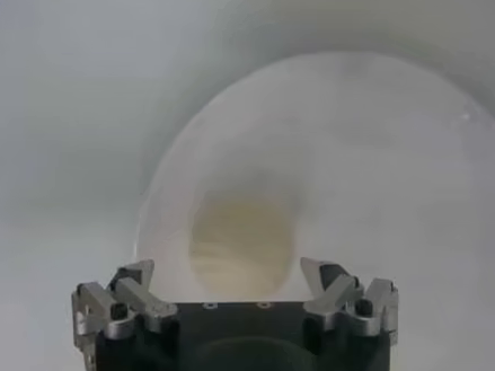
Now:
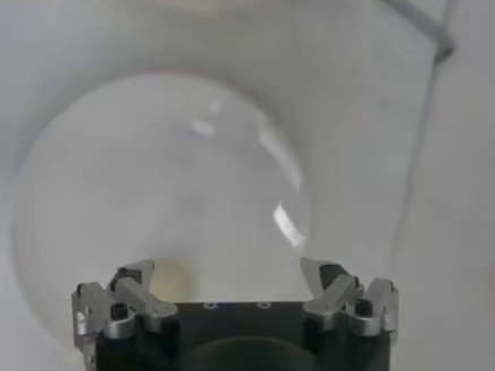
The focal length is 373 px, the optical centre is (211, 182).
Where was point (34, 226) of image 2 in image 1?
[162, 265]
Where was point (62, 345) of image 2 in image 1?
out of view
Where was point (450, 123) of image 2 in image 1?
out of view
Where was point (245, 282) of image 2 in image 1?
[436, 342]
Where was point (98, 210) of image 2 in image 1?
[241, 244]
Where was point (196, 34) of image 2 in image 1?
[368, 0]
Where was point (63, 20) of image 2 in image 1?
out of view
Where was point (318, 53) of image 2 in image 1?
out of view
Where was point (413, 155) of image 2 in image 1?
out of view
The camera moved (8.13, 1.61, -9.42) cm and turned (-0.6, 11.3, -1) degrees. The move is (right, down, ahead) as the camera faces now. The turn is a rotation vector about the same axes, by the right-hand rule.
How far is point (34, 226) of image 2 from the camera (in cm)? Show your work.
Same point in image 1: (162, 265)
Lens distortion: small
Without the rotation = (162, 265) rotated by (0.6, -11.3, 1) degrees = (83, 263)
Shift in x = 83 − 34 = 49 px
Pixels from centre = 83 − 211 = -128 px
Depth = (focal length × move right − pixels from centre × move ahead) ÷ shift = (373 × 8.13 − (-128) × (-9.42)) ÷ 49 = (3032.49 − 1205.76) ÷ 49 = 1826.73 ÷ 49 = 37.3 cm
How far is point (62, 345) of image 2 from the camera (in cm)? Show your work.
Same point in image 1: out of view, so can't triangulate
Depth by eye ≈ 37.9 cm
